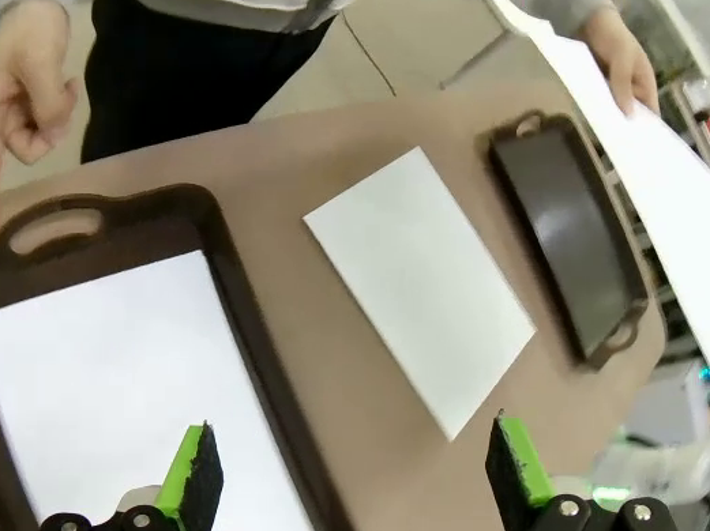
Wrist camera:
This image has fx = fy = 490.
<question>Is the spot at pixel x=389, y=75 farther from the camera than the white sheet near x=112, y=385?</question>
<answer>Yes.</answer>
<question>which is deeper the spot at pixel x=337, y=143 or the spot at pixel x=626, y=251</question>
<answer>The spot at pixel x=626, y=251.</answer>
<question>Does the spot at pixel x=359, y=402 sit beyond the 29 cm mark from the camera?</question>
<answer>Yes.</answer>
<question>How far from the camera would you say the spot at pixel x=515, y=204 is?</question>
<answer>Around 70.5 cm.</answer>
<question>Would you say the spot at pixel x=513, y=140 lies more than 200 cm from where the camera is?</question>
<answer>No.</answer>
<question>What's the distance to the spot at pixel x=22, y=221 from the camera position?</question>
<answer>Around 33.2 cm.</answer>
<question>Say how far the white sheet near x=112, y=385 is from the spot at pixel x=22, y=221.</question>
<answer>Around 15.4 cm.</answer>
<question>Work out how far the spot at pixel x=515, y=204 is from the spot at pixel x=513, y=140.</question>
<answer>Around 11.7 cm.</answer>
